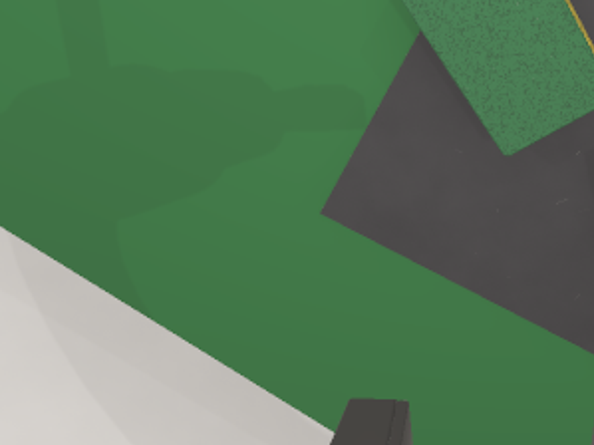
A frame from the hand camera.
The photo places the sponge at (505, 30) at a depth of 12.8 in.
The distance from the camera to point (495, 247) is 17.1 in.
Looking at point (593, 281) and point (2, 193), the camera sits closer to point (593, 281).
